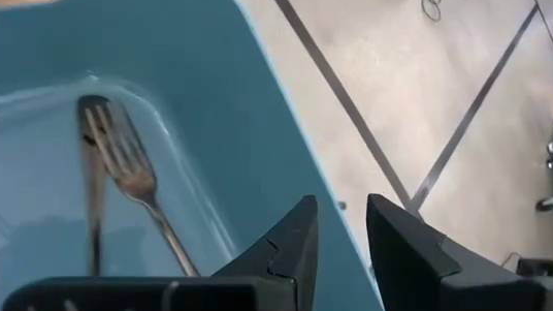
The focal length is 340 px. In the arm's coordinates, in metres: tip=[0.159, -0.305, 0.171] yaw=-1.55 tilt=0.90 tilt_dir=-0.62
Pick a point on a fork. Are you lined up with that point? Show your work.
Fork: at (125, 158)
Going straight down, the gripper lands at: (183, 235)
Offset right in the picture ~ -0.046 m
Offset up in the picture ~ 0.048 m
Picture right, in the arm's axes = (cos(yaw), sin(yaw)) = (cos(-1.55), sin(-1.55)) = (0.021, -1.000)
Picture up, in the arm's axes = (-sin(yaw), cos(yaw)) = (1.000, 0.021)
Move = offset right * picture right + offset up * picture up = -0.046 * (0.021, -1.000) + 0.048 * (1.000, 0.021) = (0.047, 0.047) m
Target = tip + move = (0.159, -0.305) + (0.047, 0.047) = (0.206, -0.258) m
Distance to move = sqrt(0.047**2 + 0.047**2) = 0.066 m
Lined up (within 0.02 m)? 0.066 >= 0.02, so no
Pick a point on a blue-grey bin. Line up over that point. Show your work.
Blue-grey bin: at (148, 27)
Going straight down, the gripper lands at: (183, 235)
Offset right in the picture ~ -0.055 m
Offset up in the picture ~ 0.107 m
Picture right, in the arm's axes = (cos(yaw), sin(yaw)) = (cos(-1.55), sin(-1.55)) = (0.021, -1.000)
Picture up, in the arm's axes = (-sin(yaw), cos(yaw)) = (1.000, 0.021)
Move = offset right * picture right + offset up * picture up = -0.055 * (0.021, -1.000) + 0.107 * (1.000, 0.021) = (0.106, 0.057) m
Target = tip + move = (0.159, -0.305) + (0.106, 0.057) = (0.265, -0.248) m
Distance to move = sqrt(0.106**2 + 0.057**2) = 0.120 m
Lined up before moving (within 0.02 m)? 0.120 >= 0.02, so no
